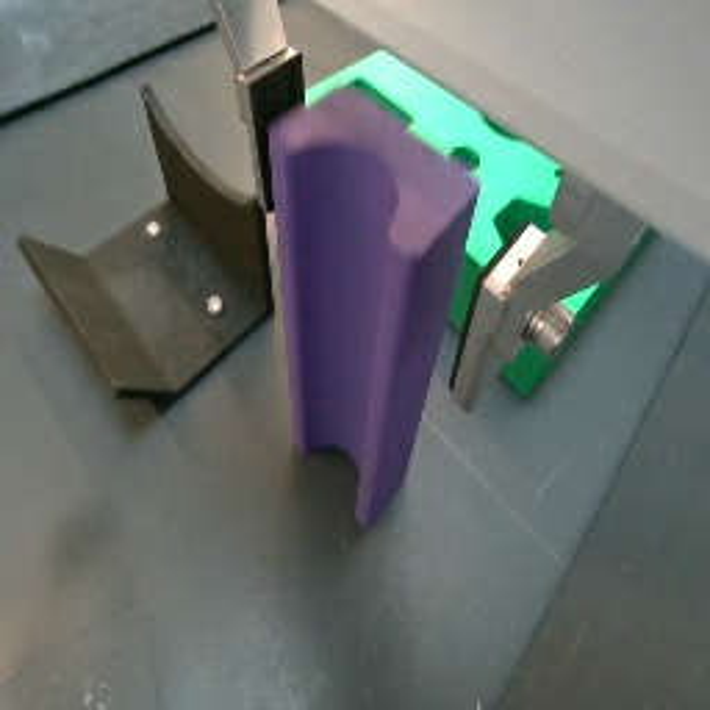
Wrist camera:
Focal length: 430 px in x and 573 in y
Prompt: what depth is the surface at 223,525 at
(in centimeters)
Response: 22.8 centimeters

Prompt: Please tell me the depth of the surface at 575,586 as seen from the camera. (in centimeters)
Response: 20.9 centimeters

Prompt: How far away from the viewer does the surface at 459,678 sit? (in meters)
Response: 0.201 meters

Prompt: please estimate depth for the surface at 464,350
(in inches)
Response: 5.0 inches

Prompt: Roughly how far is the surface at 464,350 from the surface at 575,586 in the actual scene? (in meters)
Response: 0.141 meters

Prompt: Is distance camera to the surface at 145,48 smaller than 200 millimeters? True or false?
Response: false

